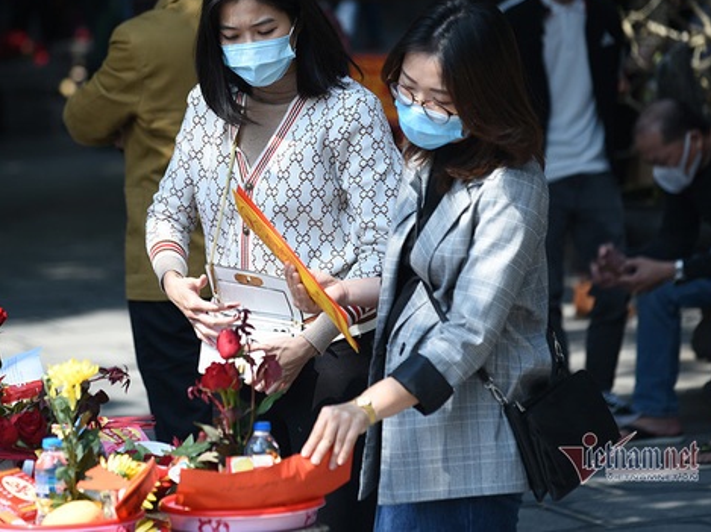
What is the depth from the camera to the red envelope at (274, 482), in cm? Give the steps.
Edges: (176, 494), (351, 473)
Actual size across the view ≈ 31.2 cm
Size in the image = √((351 - 176)² + (494 - 473)²) = 176 px
Focal length ≈ 3420 px
Depth = focal length × actual size / size in the image = 3420 × 31.2 / 176 = 606.3 cm
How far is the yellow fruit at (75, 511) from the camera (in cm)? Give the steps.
Edges: (42, 519), (103, 516)
Actual size across the view ≈ 10.8 cm
Size in the image = √((103 - 42)² + (519 - 516)²) = 61 px
Depth = focal length × actual size / size in the image = 3420 × 10.8 / 61 = 605.5 cm
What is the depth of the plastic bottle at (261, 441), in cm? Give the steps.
Edges: (263, 420), (263, 466)
Actual size across the view ≈ 8.4 cm
Size in the image = 466 - 420 = 46 px
Depth = focal length × actual size / size in the image = 3420 × 8.4 / 46 = 624.5 cm
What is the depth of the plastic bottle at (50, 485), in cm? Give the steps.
Edges: (44, 438), (42, 521)
Actual size across the view ≈ 15.3 cm
Size in the image = √((44 - 42)² + (521 - 438)²) = 83 px
Depth = focal length × actual size / size in the image = 3420 × 15.3 / 83 = 630.4 cm
